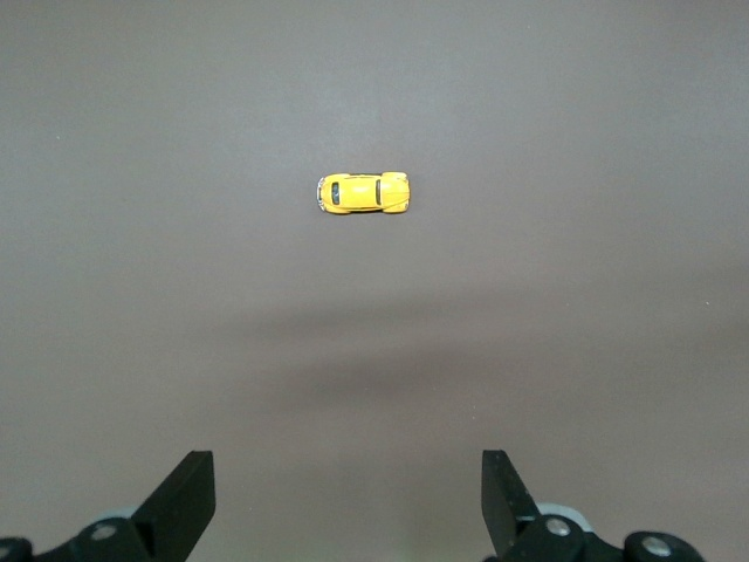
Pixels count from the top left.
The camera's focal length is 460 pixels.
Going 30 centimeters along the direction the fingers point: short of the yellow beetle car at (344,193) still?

yes

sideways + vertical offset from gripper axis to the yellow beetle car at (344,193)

left 2.9 centimeters; up 13.7 centimeters

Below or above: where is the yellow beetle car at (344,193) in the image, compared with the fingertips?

above

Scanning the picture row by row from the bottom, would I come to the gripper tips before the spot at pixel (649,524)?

no

